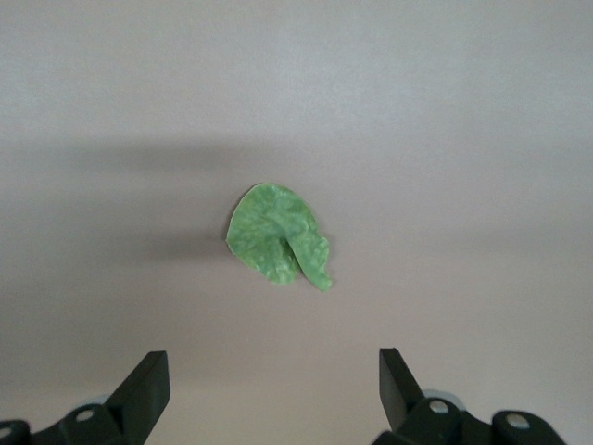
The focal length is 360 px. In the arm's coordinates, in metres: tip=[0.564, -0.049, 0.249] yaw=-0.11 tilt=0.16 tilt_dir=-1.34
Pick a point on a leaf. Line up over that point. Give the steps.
Leaf: at (272, 235)
Where the gripper would land: (274, 221)
Offset right in the image ≈ -0.002 m
Offset up in the image ≈ -0.017 m
Image right, in the arm's axes = (cos(yaw), sin(yaw)) = (cos(-0.11), sin(-0.11)) = (0.994, -0.110)
Image up, in the arm's axes = (-sin(yaw), cos(yaw)) = (0.110, 0.994)
Move = offset right × image right + offset up × image up = -0.002 × (0.994, -0.110) + (-0.017) × (0.110, 0.994) = (-0.004, -0.017) m
Goal = tip + move = (0.564, -0.049) + (-0.004, -0.017) = (0.560, -0.066) m
Length of the move = √((-0.004)² + (-0.017)²) = 0.017 m
Already lined up (within 0.02 m)? 0.017 < 0.02, so yes
